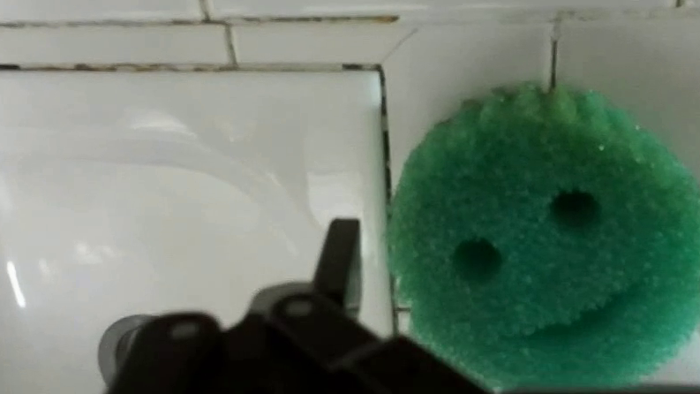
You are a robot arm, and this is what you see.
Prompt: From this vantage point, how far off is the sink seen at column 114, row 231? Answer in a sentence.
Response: The camera is separated from the sink seen at column 114, row 231 by 0.537 m.

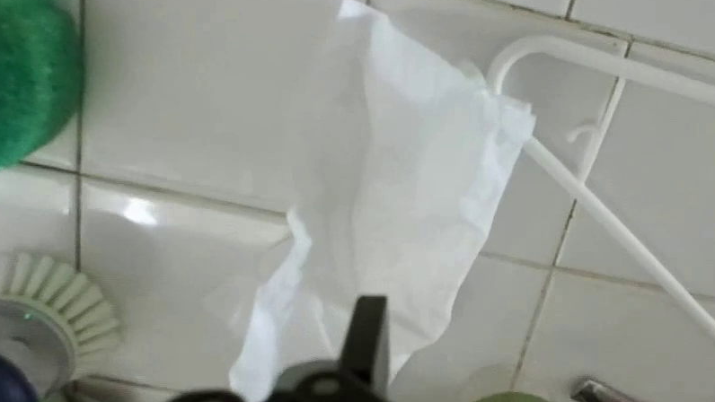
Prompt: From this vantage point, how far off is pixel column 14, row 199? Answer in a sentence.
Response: The camera is separated from pixel column 14, row 199 by 0.321 m.

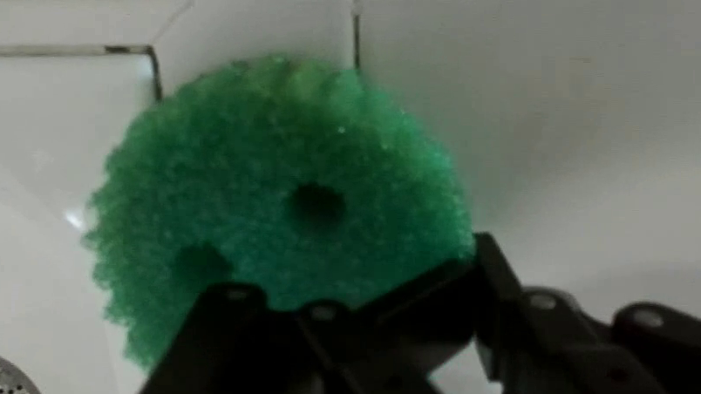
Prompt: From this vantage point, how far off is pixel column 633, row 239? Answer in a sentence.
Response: The camera is separated from pixel column 633, row 239 by 0.189 m.

